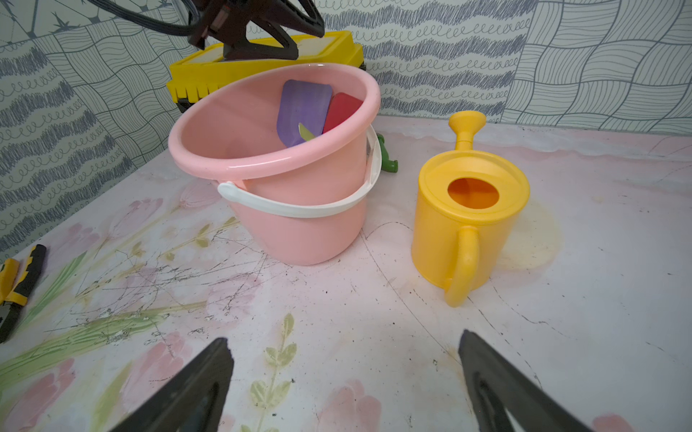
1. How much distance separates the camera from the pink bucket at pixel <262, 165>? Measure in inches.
The camera is 7.1 in from the pink bucket at pixel <262, 165>.
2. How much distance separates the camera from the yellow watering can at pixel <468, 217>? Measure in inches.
The camera is 7.9 in from the yellow watering can at pixel <468, 217>.
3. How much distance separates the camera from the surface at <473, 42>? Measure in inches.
The camera is 18.1 in from the surface at <473, 42>.
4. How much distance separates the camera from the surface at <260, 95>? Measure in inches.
The camera is 13.1 in from the surface at <260, 95>.
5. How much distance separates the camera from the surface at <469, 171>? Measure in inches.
The camera is 9.2 in from the surface at <469, 171>.
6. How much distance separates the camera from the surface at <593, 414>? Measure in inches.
The camera is 7.8 in from the surface at <593, 414>.
